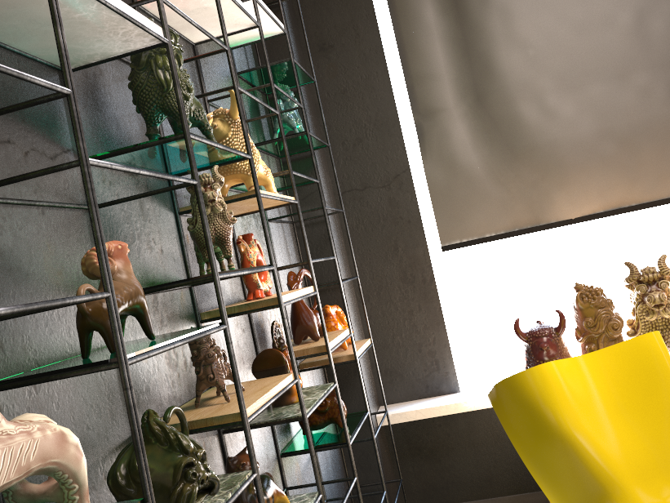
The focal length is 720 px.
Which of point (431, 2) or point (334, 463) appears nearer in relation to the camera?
point (334, 463)

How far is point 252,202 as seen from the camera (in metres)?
2.37

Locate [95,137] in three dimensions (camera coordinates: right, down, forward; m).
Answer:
(-0.60, -0.29, 1.79)

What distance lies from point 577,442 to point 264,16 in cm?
196

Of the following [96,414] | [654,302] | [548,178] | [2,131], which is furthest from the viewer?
[548,178]

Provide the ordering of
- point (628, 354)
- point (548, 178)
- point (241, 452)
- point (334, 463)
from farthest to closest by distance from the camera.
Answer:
1. point (548, 178)
2. point (334, 463)
3. point (628, 354)
4. point (241, 452)

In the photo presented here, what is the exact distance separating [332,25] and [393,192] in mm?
983

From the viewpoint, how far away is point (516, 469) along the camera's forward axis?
12.5ft

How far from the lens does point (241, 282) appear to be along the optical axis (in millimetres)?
2666

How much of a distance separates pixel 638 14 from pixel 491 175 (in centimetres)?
109

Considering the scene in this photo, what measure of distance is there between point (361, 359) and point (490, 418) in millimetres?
751

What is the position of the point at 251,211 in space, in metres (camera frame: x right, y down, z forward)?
(-0.31, -0.15, 2.66)

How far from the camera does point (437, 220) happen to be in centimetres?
385

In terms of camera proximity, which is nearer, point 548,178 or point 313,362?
point 313,362

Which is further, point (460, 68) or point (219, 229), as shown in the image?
point (460, 68)

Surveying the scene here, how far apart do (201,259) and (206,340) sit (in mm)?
255

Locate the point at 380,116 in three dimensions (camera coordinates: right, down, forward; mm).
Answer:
(248, -733, 3893)

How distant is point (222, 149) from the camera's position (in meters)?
1.90

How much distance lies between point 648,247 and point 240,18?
8.49 feet

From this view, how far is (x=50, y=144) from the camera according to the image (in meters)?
1.58

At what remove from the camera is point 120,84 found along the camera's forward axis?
1.99 metres

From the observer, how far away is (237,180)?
233 cm

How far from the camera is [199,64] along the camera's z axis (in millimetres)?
2687
